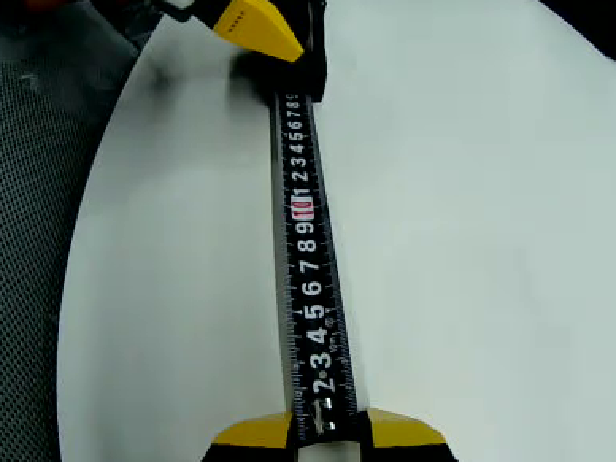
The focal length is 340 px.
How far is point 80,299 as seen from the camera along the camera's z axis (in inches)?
6.02

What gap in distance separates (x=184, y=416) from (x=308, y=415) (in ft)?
0.187

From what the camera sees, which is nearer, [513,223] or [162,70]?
[513,223]

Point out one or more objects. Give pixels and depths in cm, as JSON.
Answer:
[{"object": "case", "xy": [294, 16], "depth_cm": 16.4}, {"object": "blade", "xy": [307, 262], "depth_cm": 14.1}]

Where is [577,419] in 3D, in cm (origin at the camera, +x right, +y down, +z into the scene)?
(12.8, 8.8, 10.2)

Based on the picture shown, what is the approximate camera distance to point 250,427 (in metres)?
0.087

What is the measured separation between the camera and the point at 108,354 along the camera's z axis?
137mm

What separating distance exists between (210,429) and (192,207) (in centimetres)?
11.3

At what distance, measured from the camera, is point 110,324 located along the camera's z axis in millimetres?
145

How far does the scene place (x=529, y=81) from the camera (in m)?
0.223

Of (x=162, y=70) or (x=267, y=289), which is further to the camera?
(x=162, y=70)

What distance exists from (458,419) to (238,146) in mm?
184

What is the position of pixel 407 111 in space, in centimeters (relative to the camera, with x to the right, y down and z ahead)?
(6.3, -7.8, 20.2)

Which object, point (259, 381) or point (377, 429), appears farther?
point (259, 381)

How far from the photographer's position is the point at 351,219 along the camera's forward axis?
0.164 metres

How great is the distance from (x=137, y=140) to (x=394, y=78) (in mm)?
187

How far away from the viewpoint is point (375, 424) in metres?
0.088

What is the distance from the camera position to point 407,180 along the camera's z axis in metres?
0.174
